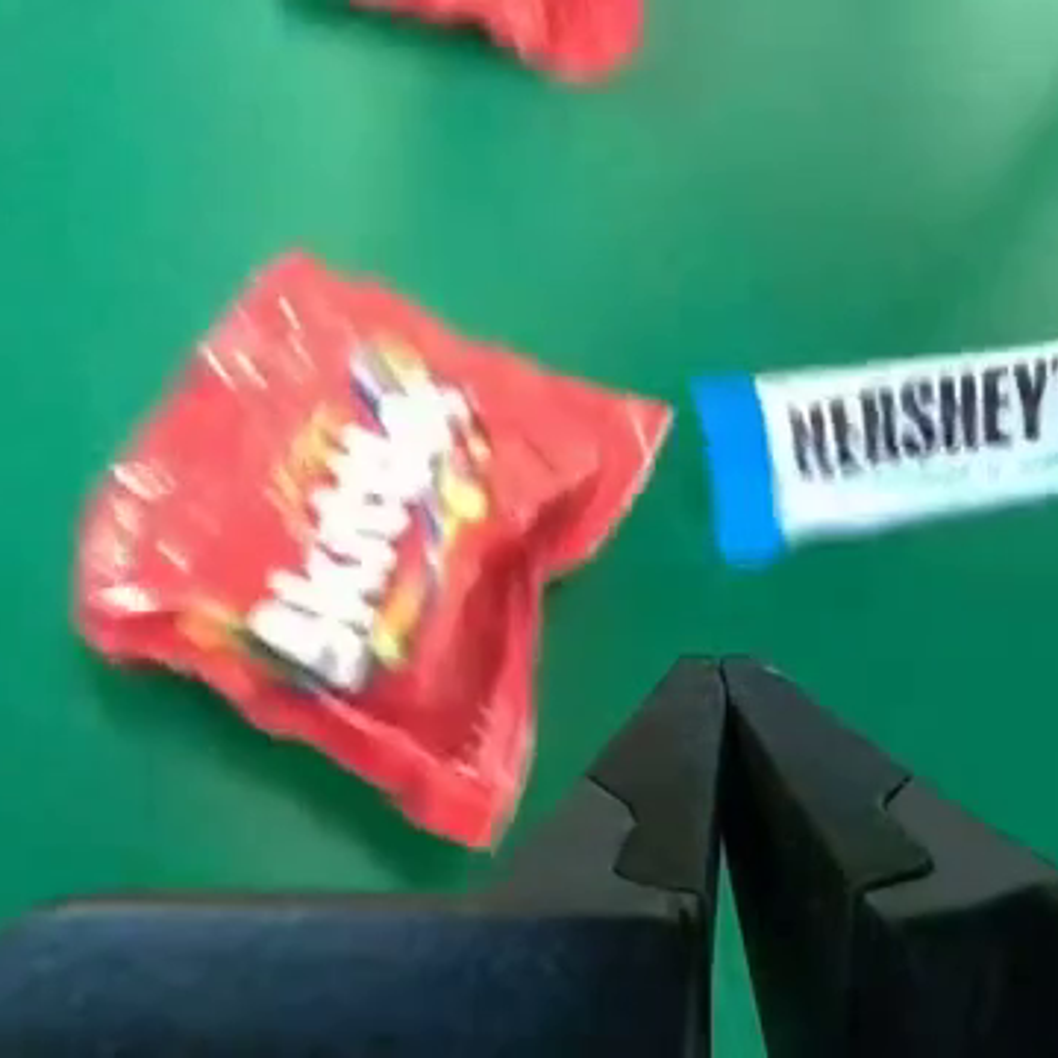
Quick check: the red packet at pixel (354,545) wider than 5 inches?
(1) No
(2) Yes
(1)

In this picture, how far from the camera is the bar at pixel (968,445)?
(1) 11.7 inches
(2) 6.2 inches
(2)

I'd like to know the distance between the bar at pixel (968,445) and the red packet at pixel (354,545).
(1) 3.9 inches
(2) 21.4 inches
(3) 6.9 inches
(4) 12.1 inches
(1)

